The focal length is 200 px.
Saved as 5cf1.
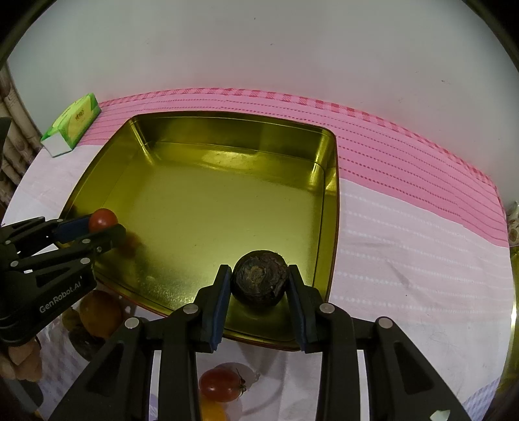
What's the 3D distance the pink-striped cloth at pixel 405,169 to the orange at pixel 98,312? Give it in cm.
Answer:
36.0 centimetres
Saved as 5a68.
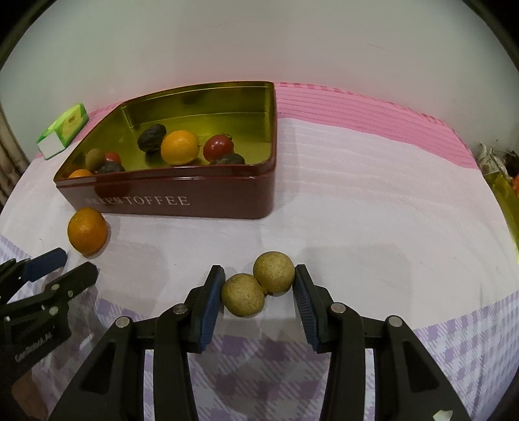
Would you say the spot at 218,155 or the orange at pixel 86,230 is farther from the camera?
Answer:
The spot at 218,155
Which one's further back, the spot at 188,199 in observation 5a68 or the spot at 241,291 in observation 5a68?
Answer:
The spot at 188,199 in observation 5a68
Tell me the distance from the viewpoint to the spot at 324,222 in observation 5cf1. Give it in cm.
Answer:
15.7 centimetres
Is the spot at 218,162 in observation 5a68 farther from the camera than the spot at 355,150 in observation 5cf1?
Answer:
No
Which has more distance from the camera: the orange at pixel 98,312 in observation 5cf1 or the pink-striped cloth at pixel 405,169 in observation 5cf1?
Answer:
The pink-striped cloth
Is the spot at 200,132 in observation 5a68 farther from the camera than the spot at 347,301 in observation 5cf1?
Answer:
Yes
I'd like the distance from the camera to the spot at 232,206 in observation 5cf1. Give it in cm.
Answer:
18.2 centimetres
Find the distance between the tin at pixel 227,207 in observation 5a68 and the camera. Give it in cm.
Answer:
14.4 centimetres
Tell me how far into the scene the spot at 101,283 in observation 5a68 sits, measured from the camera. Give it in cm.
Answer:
12.2 centimetres
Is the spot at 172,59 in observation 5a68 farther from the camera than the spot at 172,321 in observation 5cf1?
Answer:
Yes
